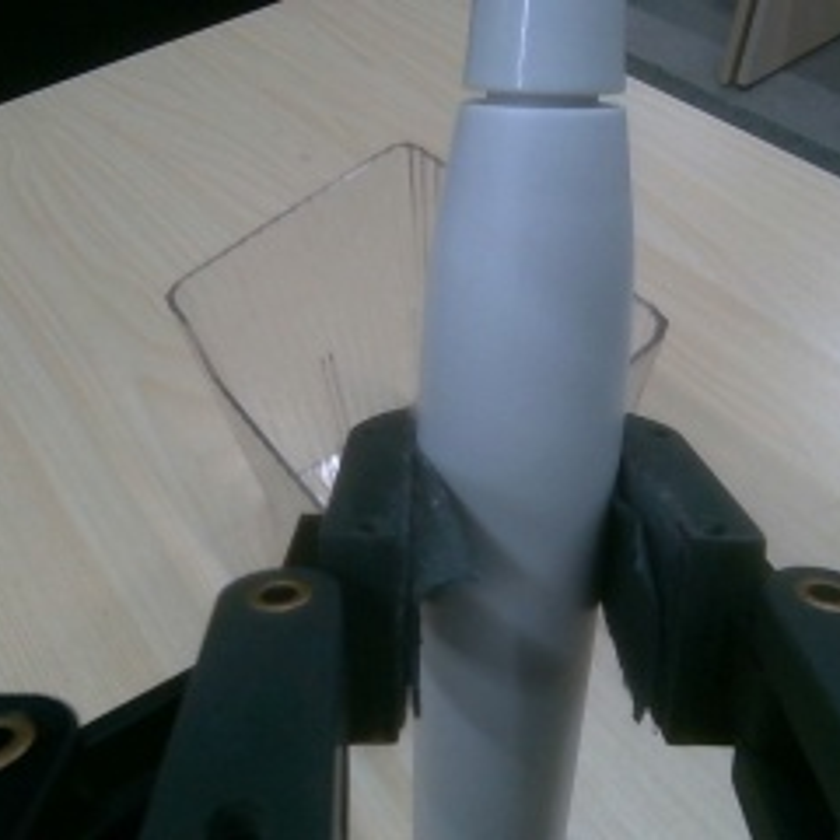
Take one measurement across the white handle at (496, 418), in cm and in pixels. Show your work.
Physical size ≈ 2.3 cm
Opposite edges: (418, 413), (620, 427)
Size in pixels = √((620 − 418)² + (427 − 413)²) = 202 px
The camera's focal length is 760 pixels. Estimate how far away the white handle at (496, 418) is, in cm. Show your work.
Depth = focal length × physical size ÷ size in pixels = 760 × 2.3 ÷ 202 = 8.7 cm
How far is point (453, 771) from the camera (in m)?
0.10
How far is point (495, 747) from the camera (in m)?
0.10
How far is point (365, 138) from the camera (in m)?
0.44
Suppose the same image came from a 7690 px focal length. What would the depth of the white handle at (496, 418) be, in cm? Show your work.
Depth = focal length × physical size ÷ size in pixels = 7690 × 2.3 ÷ 202 = 87.6 cm
